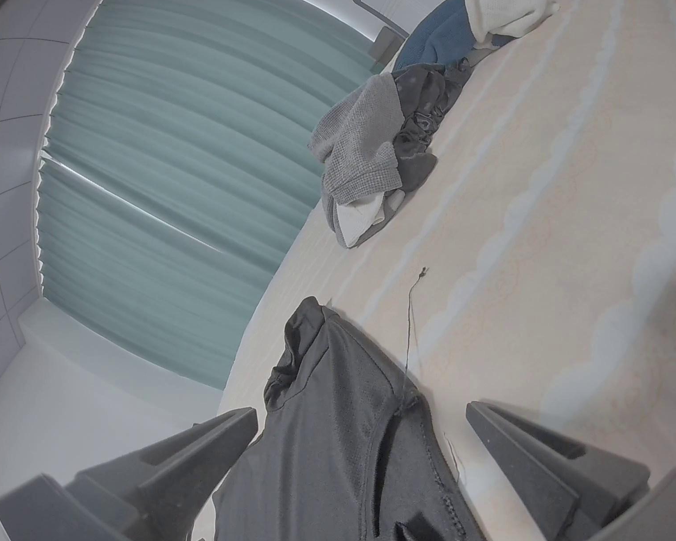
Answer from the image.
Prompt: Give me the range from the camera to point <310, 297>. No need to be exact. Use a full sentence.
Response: The camera is separated from point <310, 297> by 11 inches.

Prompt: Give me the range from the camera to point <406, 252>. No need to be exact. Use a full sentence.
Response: The camera is separated from point <406, 252> by 8 inches.

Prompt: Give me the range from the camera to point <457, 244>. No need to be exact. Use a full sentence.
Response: The camera is separated from point <457, 244> by 6 inches.

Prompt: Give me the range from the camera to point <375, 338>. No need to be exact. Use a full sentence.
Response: The camera is separated from point <375, 338> by 7 inches.

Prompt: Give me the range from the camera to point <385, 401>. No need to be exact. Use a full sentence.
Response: The camera is separated from point <385, 401> by 5 inches.

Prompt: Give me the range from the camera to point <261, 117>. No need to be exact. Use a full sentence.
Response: The camera is separated from point <261, 117> by 49 inches.

